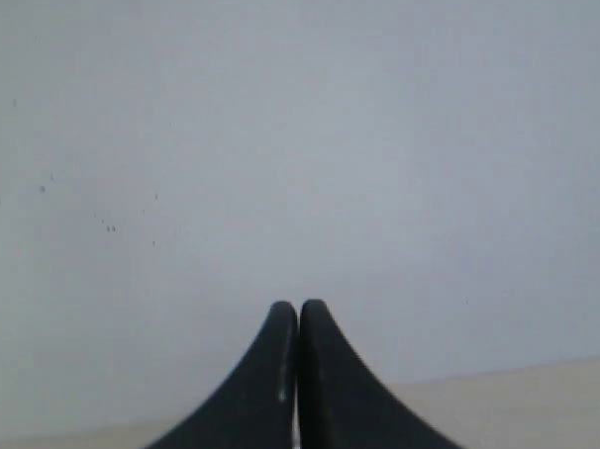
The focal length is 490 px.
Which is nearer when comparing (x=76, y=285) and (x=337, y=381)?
(x=337, y=381)

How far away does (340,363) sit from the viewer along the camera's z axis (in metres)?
0.088

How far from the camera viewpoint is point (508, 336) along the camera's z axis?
0.642 metres

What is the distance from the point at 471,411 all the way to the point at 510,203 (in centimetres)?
25.7

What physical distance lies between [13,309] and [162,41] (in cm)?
43.9

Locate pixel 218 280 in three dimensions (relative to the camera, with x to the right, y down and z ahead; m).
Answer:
(-0.114, 0.078, 0.685)

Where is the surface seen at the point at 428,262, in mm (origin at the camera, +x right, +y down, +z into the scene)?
(167, 50, 640)

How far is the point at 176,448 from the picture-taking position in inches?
2.47

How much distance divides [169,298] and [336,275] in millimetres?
234

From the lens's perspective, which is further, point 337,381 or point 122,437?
point 122,437

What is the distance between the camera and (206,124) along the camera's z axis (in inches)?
24.72

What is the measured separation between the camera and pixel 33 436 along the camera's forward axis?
0.773m

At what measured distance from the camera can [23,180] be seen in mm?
674

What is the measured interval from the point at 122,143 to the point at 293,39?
0.862ft

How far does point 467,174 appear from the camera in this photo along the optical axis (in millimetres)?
603

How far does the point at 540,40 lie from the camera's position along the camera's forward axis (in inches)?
21.91

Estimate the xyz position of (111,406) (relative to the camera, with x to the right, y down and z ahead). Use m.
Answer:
(-0.277, 0.268, 0.735)

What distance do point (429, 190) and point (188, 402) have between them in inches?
18.24

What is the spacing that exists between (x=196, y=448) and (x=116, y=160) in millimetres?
643

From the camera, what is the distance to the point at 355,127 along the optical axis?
0.607 m
